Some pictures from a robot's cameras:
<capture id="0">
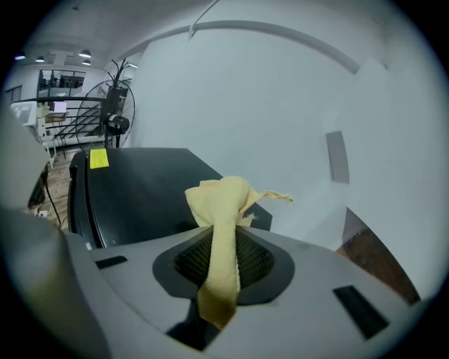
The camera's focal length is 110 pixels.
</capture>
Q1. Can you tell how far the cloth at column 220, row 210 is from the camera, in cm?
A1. 10.8

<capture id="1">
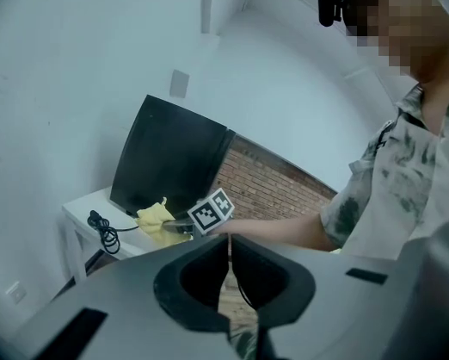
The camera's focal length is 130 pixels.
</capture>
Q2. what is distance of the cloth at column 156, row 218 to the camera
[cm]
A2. 34.1

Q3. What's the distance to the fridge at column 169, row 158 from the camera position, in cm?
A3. 44.3

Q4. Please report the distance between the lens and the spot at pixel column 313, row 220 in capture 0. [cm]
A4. 45.1

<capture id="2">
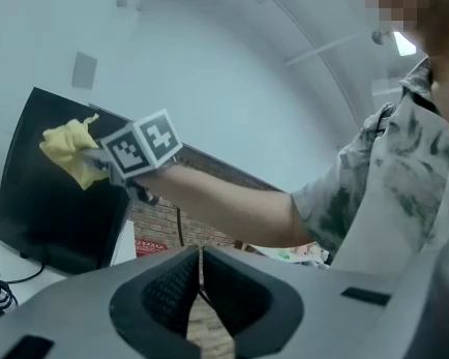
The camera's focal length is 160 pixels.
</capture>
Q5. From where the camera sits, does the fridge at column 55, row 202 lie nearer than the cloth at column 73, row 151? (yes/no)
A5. no

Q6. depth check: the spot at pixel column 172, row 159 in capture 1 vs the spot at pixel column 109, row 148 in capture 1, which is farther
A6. spot at pixel column 109, row 148 in capture 1

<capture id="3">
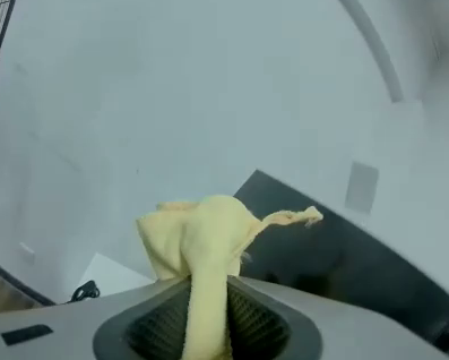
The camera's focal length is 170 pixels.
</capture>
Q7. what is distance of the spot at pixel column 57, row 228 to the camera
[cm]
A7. 44.8

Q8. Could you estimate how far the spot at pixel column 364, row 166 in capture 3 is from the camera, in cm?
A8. 68.3

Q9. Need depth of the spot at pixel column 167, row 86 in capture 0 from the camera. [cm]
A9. 67.8

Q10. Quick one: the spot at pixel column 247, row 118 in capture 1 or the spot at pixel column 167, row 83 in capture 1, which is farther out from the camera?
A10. spot at pixel column 247, row 118 in capture 1

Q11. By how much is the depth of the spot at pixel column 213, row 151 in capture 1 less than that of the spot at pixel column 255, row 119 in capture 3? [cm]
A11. 11.2

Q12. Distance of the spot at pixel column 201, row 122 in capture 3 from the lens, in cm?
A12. 51.5

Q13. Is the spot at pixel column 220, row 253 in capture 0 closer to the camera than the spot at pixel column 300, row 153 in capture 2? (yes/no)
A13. yes

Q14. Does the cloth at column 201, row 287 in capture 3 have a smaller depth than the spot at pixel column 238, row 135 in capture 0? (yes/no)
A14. yes

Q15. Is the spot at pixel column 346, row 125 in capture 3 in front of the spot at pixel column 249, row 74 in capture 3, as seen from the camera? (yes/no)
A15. no

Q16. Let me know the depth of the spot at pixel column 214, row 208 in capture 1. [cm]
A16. 27.9

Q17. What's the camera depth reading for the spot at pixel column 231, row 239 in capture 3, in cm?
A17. 11.4

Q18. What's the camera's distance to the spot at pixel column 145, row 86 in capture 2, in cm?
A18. 93.8

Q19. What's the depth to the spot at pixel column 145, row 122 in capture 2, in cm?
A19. 17.0

